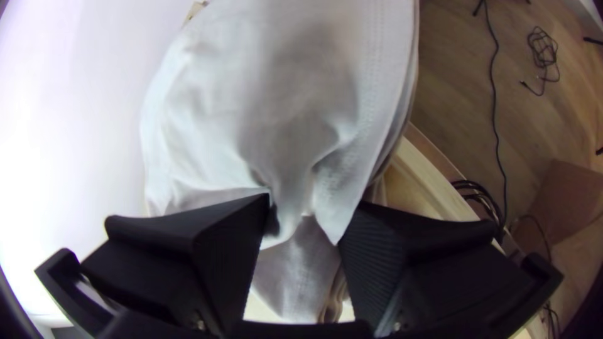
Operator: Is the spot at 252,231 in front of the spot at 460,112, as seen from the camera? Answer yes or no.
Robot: Yes
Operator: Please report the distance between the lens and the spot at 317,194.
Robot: Somewhere near 95 mm.
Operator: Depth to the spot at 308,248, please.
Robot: That's 96 mm.
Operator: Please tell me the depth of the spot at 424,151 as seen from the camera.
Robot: The spot at 424,151 sits about 91 mm away.
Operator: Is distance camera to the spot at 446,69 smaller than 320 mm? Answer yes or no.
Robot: No
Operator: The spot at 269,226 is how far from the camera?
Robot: That's 101 mm.
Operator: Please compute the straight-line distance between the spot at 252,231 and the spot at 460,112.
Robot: 909 mm
